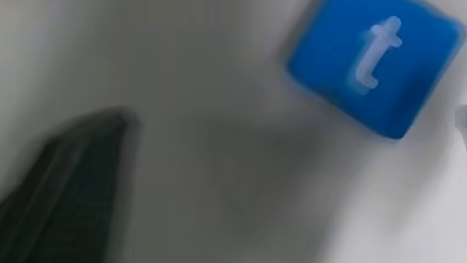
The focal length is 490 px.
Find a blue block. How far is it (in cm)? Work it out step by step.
Position in the image: (375, 50)
Edges: (316, 13), (432, 86)
Size in pixels = √((432 - 316)² + (86 - 13)²) = 137 px
Actual size ≈ 3.4 cm
Depth = focal length × actual size / size in pixels = 490 × 3.4 / 137 = 12.2 cm
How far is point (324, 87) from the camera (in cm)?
12.2
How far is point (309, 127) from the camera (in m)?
0.132
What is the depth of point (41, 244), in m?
0.061
